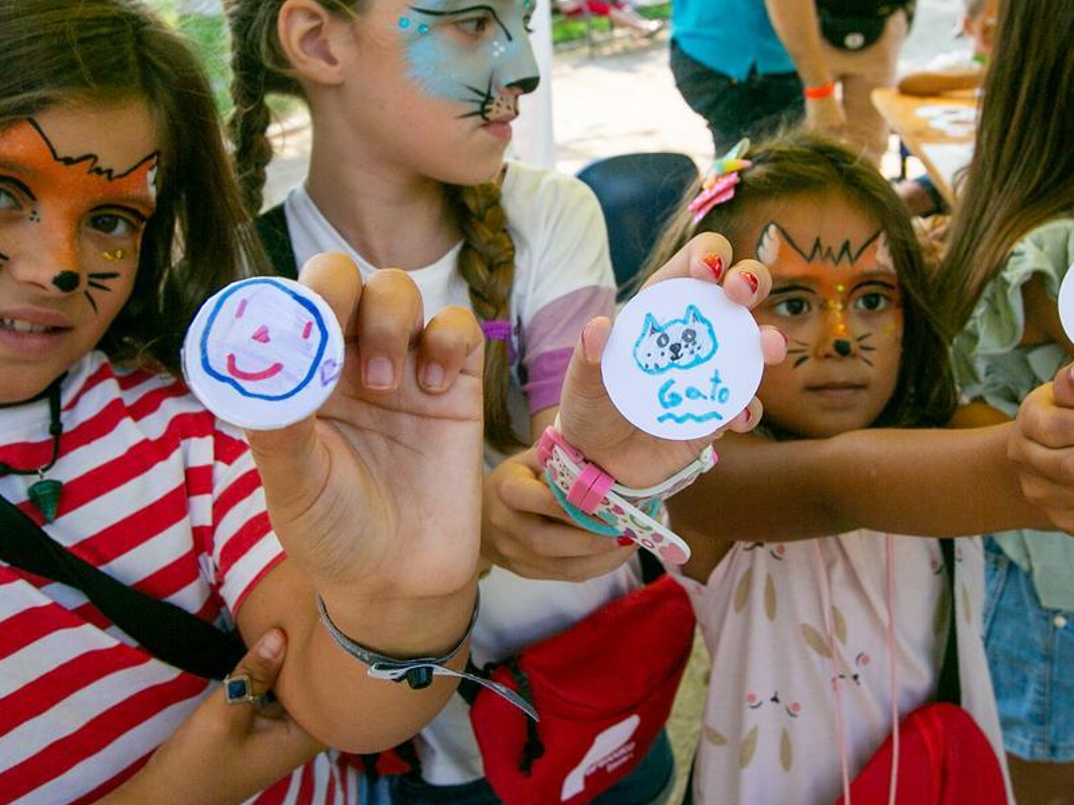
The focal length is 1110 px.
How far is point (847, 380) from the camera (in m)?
0.63
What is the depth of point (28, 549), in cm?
49.5
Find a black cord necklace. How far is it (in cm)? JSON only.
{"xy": [38, 489], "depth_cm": 50.8}
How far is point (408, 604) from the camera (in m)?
0.43
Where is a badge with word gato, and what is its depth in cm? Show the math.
Pixel: (682, 360)
Endpoints: (638, 427), (724, 294)
Apparent span = sqrt((724 - 638)**2 + (427 - 294)**2) = 158 px
Physical span ~ 6.0 cm
Distance from the camera = focal length * physical span / apparent span = 1110 * 6.0 / 158 = 42.2 cm
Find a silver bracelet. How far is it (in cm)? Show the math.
Pixel: (418, 666)
Endpoints: (317, 617), (534, 707)
Apparent span = sqrt((534 - 317)**2 + (707 - 617)**2) = 235 px
Physical span ~ 9.4 cm
Distance from the camera = focal length * physical span / apparent span = 1110 * 9.4 / 235 = 44.4 cm
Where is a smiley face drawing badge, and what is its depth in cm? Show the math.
Pixel: (263, 353)
Endpoints: (183, 374), (340, 332)
Apparent span = sqrt((340 - 183)**2 + (374 - 332)**2) = 163 px
Physical span ~ 5.3 cm
Distance from the camera = focal length * physical span / apparent span = 1110 * 5.3 / 163 = 36.1 cm
